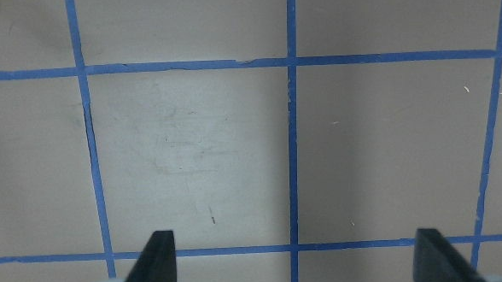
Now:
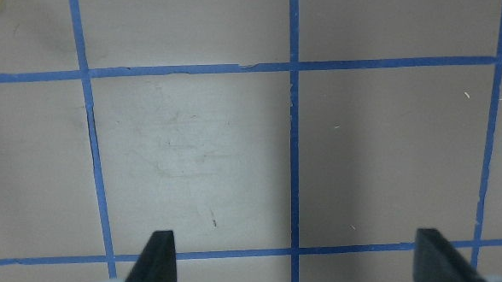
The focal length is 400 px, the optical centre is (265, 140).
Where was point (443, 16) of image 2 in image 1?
[442, 10]
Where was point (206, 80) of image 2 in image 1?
[203, 76]
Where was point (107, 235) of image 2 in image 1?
[105, 233]
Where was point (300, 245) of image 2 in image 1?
[300, 242]
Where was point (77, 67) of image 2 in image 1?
[73, 64]
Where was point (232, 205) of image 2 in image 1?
[231, 202]
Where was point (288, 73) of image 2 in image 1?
[285, 68]
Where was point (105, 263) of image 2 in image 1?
[104, 261]
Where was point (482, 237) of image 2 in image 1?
[483, 233]
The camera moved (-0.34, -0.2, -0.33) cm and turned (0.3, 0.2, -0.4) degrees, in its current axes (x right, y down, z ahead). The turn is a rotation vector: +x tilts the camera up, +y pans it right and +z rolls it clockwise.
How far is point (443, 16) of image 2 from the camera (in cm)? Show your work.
Same point in image 1: (442, 10)
Lens distortion: small
Without the rotation = (442, 10) rotated by (-0.3, -0.2, 0.4) degrees = (441, 14)
Shift in x = 441 - 443 = -2 px, too small to triangulate
Depth by eye ≈ 44.8 cm
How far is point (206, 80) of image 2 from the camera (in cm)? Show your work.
Same point in image 1: (203, 76)
Lens distortion: small
Without the rotation = (203, 76) rotated by (-0.3, -0.2, 0.4) degrees = (202, 78)
Shift in x = 202 - 206 = -4 px, too small to triangulate
Depth by eye ≈ 46.0 cm
